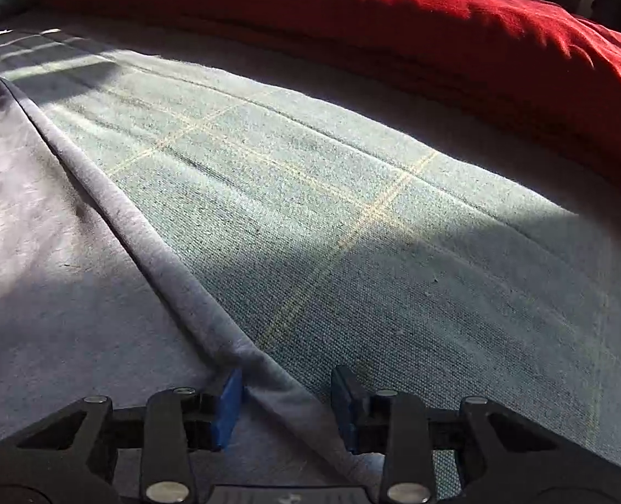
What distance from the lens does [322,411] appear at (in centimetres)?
13.8

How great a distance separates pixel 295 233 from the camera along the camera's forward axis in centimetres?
21.4

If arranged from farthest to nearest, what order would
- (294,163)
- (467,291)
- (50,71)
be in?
(50,71)
(294,163)
(467,291)

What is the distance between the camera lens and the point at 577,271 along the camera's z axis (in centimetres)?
22.2

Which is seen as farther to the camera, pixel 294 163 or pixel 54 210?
pixel 294 163

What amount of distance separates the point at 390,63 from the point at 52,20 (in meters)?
0.671

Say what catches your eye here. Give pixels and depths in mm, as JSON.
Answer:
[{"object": "green plaid bed cover", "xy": [386, 211], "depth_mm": 236}]

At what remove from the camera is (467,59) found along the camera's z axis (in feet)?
1.165

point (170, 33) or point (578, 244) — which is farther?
point (170, 33)

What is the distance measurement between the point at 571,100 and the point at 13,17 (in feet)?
3.776

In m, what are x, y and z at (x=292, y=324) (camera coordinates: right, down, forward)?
(-0.008, 0.031, 0.171)

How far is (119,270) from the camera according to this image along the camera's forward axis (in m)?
0.179

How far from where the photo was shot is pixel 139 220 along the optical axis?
0.206m

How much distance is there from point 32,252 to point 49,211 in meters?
0.037

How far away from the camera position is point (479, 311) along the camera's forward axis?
188 mm

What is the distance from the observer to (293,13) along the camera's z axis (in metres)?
0.423

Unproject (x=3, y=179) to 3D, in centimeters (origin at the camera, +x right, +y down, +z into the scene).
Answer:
(-21.6, -5.6, 22.6)

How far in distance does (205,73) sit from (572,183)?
0.365 meters
